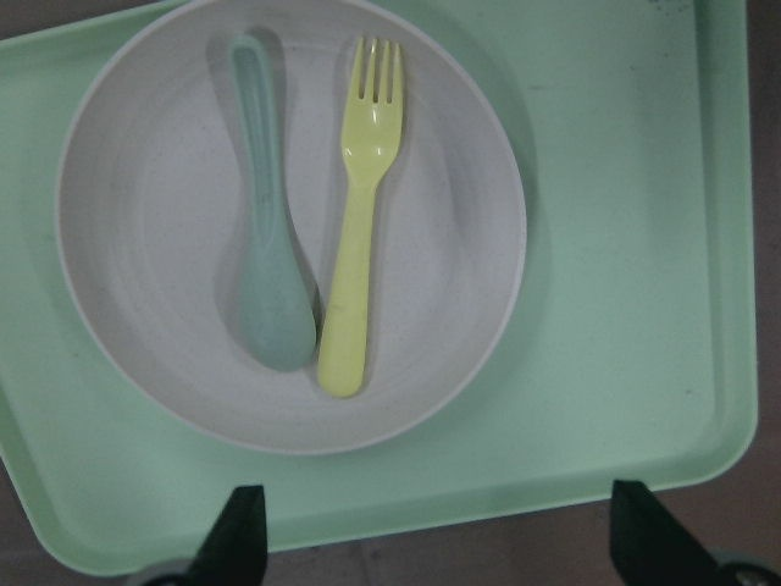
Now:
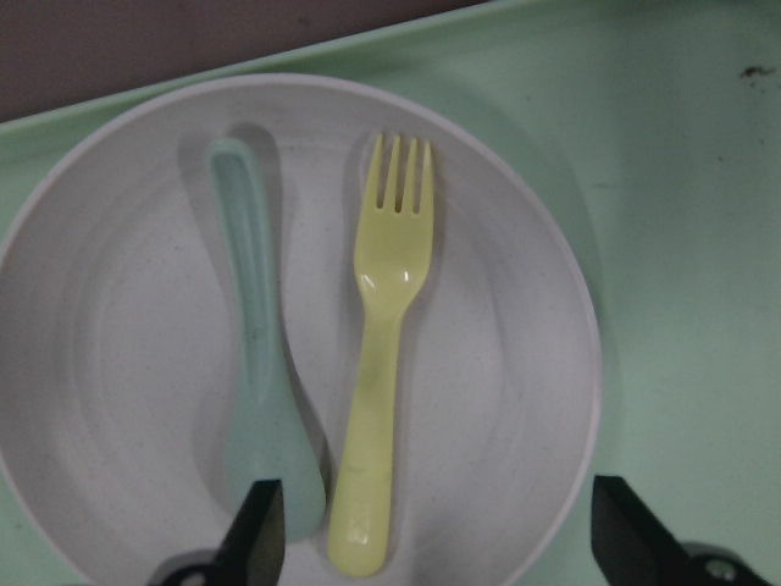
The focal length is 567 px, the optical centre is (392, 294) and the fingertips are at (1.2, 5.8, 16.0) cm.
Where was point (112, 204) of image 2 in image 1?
[156, 89]
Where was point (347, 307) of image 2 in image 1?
[335, 178]
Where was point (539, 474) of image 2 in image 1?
[480, 314]
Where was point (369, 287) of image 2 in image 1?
[351, 162]
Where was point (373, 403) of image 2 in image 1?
[353, 254]
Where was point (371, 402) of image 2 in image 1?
[352, 253]
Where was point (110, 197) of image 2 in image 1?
[154, 83]
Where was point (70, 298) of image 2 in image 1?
[121, 165]
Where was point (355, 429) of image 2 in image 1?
[339, 274]
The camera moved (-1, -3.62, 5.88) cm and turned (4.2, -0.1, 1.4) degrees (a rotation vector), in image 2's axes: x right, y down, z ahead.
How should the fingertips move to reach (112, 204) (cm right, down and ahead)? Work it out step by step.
In image 1: (156, 89)
Lens distortion: small
Corrected for the turn = (156, 89) rotated by (-4.2, 0.1, -1.4) degrees = (158, 141)
Disparity in y = 141 - 204 = -63 px
Pixels from centre = 141 - 294 = -153 px
Depth = (focal length × move down - pixels from centre × move ahead) / disparity = (567 × (-3.62) - (-153) × 5.88) / (-63) = (-2052.54 - (-899.64)) / (-63) = -1152.9 / (-63) = 18.3 cm
Right of the camera = (x - centre x) × depth / focal length = (112 - 392) × 18.3 / 567 = -9.0 cm
Down from the camera = (y - centre y) × depth / focal length = (204 - 294) × 18.3 / 567 = -2.9 cm
Offset = (right, down, depth) - fingertips = (-9.0, -2.9, 18.3) - (1.2, 5.8, 16.0) = (-10.2, -8.7, 2.3) cm
Between the fingers? no
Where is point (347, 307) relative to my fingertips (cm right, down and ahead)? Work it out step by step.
In image 1: (335, 178)
Lens distortion: small
Corrected for the turn = (335, 178) rotated by (-4.2, 0.1, -1.4) degrees = (334, 222)
Disparity in y = 222 - 307 = -85 px
Pixels from centre = 222 - 294 = -72 px
Depth = (focal length × move down - pixels from centre × move ahead) / disparity = (567 × (-3.62) - (-72) × 5.88) / (-85) = (-2052.54 - (-423.36)) / (-85) = -1629.18 / (-85) = 19.2 cm
Right of the camera = (x - centre x) × depth / focal length = (347 - 392) × 19.2 / 567 = -1.5 cm
Down from the camera = (y - centre y) × depth / focal length = (307 - 294) × 19.2 / 567 = 0.4 cm
Offset = (right, down, depth) - fingertips = (-1.5, 0.4, 19.2) - (1.2, 5.8, 16.0) = (-2.7, -5.4, 3.2) cm
Between the fingers? no
